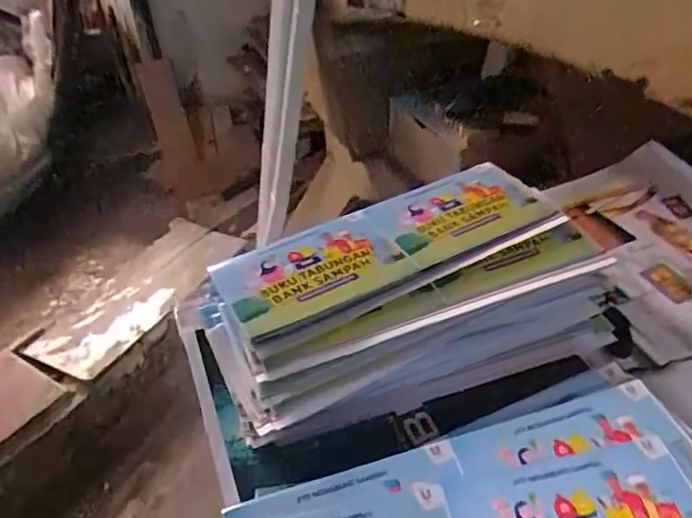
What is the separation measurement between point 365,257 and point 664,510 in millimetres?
283

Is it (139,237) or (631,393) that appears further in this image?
(139,237)

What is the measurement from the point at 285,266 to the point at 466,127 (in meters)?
0.567

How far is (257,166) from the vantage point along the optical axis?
1807 mm

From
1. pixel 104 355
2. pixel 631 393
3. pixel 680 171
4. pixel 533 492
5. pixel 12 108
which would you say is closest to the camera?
pixel 533 492

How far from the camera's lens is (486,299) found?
1.479ft

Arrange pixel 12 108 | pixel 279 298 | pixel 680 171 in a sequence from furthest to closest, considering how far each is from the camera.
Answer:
1. pixel 12 108
2. pixel 680 171
3. pixel 279 298

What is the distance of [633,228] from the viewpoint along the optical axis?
61.6 cm

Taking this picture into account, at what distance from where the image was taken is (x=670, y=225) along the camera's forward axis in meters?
0.612

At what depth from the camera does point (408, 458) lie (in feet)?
1.230

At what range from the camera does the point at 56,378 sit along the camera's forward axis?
1352 mm

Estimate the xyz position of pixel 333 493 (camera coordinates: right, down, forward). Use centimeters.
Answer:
(-0.8, 15.1, 36.1)

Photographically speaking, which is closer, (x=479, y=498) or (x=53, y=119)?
(x=479, y=498)

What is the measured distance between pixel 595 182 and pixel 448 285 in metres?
0.324

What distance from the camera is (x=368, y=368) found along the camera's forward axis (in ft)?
1.394

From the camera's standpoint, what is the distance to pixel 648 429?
0.373 meters

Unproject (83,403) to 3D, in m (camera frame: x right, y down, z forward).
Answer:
(-0.617, 0.342, 1.357)

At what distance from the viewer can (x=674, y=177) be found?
642mm

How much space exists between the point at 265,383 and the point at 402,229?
0.637ft

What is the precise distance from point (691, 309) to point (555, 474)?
0.873 ft

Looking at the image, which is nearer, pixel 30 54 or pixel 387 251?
pixel 387 251

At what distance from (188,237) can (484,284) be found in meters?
1.350

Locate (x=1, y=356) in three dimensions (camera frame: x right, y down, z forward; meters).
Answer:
(-0.828, 0.236, 1.398)
